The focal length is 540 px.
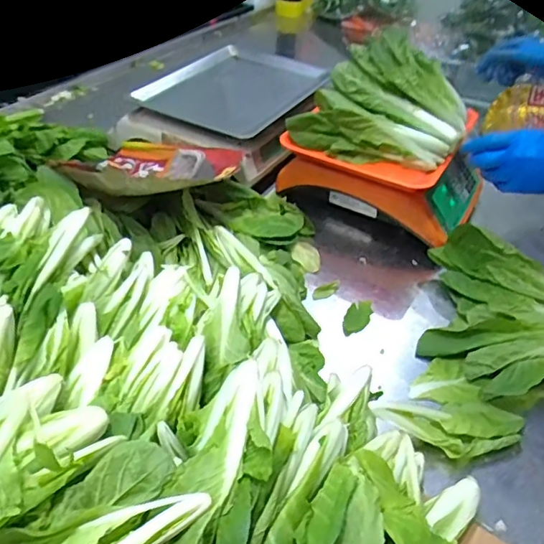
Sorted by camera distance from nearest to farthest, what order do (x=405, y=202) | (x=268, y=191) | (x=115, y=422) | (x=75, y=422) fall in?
(x=75, y=422)
(x=115, y=422)
(x=405, y=202)
(x=268, y=191)

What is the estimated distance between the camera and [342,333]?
669mm

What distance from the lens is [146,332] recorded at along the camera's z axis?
572mm

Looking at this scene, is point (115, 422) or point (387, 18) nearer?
point (115, 422)

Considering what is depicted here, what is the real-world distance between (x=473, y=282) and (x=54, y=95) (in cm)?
84.7

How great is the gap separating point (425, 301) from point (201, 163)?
1.173ft

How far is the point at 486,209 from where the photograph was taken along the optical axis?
33.67 inches

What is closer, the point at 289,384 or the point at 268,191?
the point at 289,384

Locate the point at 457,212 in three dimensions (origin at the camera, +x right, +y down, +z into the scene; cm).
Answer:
(27.8, -8.9, 81.6)

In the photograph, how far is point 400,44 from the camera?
0.770 meters

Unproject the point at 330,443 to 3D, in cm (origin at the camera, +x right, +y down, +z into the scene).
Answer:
(5.3, 15.5, 49.4)

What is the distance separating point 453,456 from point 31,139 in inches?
28.05

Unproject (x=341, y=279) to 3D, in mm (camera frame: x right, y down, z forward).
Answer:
(94, 10, 736)

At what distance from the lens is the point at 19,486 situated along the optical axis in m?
0.388

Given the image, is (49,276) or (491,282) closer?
(49,276)

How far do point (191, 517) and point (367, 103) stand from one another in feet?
1.899

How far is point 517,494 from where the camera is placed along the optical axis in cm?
52.5

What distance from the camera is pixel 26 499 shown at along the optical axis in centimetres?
38.8

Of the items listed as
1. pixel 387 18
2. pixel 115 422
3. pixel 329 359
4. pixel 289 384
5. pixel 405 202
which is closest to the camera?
pixel 115 422

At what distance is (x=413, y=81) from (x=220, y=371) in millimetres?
476

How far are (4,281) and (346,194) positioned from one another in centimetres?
47.1

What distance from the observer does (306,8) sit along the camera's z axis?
1.469m

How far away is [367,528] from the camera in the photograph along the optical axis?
1.426ft
